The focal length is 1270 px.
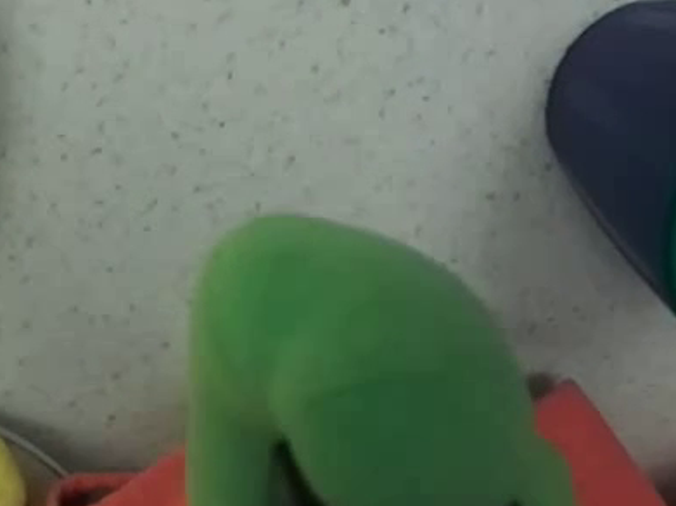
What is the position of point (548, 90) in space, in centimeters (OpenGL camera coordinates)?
(5.3, 4.1, -34.8)

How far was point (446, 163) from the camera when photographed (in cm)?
34.6

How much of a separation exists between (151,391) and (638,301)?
0.474 feet

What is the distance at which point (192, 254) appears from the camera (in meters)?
0.33

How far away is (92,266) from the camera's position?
32.4cm

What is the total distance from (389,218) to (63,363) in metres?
0.10

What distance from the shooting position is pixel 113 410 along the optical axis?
343 mm

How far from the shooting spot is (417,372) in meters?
0.16

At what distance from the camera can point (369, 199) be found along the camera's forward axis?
34.3 centimetres

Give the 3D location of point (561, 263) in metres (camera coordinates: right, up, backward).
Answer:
(0.061, -0.004, -0.372)

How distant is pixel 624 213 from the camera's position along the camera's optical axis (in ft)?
0.98

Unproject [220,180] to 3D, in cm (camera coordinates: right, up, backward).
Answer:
(-3.1, 1.8, -32.7)

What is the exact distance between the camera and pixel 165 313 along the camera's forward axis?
33.6cm

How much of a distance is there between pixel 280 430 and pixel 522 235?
21.1 centimetres

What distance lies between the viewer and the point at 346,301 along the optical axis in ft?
0.56
